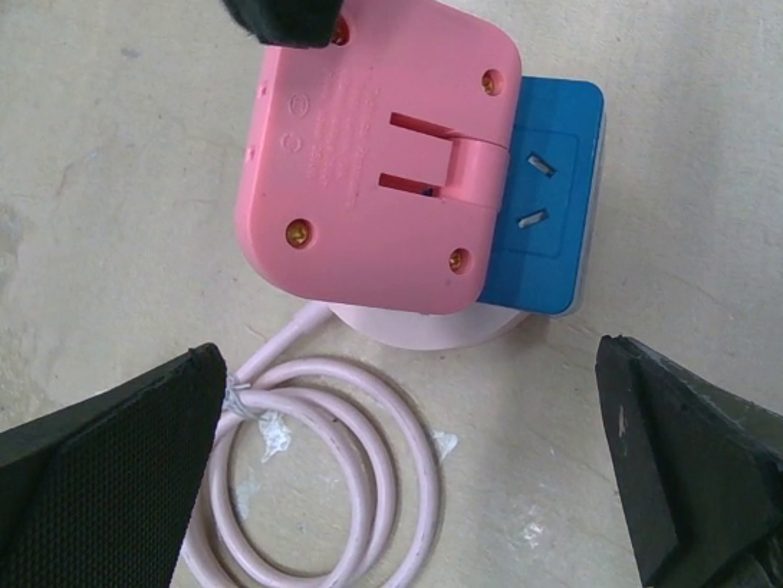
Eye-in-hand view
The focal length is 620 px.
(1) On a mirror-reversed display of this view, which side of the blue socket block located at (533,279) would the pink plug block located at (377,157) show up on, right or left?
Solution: right
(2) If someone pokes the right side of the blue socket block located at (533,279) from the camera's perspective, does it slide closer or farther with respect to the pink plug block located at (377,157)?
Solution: closer
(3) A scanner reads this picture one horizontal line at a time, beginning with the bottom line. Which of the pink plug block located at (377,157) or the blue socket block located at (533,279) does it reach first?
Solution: the blue socket block
